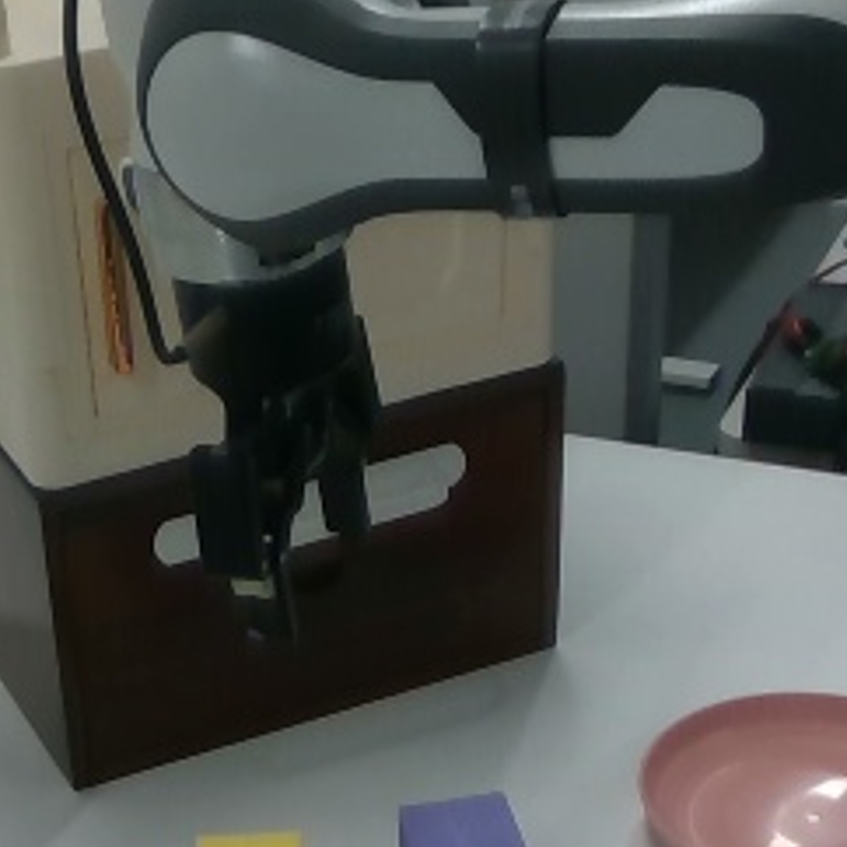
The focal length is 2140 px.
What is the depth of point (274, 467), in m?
0.93
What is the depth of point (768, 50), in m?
0.63
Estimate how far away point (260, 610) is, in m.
0.95
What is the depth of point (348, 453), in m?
1.00
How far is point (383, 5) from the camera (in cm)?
70.0
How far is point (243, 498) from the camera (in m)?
0.90
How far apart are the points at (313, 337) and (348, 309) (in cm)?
2.4
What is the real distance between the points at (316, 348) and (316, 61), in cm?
21.2
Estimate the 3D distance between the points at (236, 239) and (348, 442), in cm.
15.5
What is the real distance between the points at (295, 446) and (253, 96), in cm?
24.2
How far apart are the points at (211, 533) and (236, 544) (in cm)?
1.9
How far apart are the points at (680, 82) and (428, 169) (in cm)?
8.9
